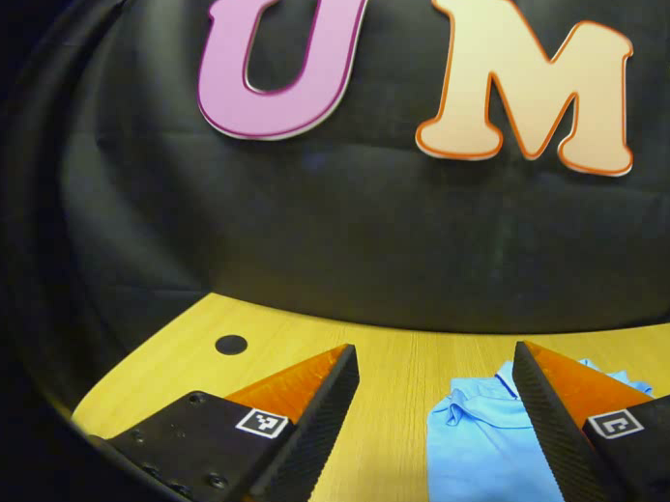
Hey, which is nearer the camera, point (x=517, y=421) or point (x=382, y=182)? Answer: point (x=517, y=421)
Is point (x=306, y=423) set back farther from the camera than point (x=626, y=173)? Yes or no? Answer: no
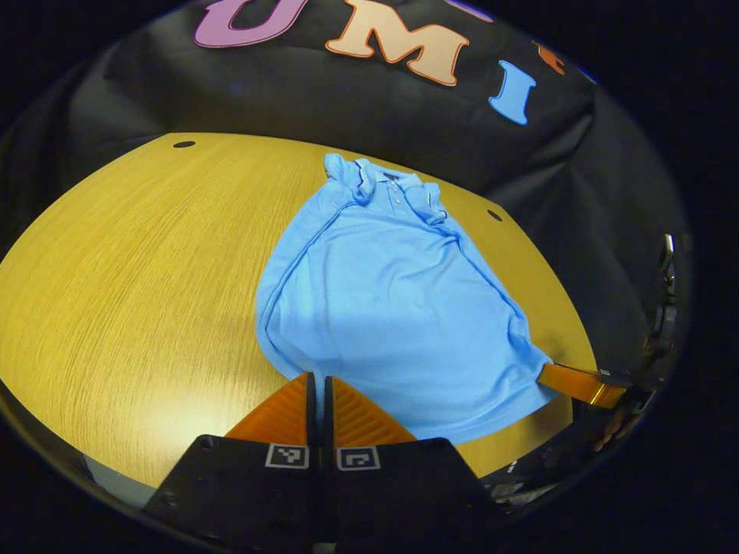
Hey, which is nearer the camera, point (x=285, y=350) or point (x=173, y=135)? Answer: point (x=285, y=350)
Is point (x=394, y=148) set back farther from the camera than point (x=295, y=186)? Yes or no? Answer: yes
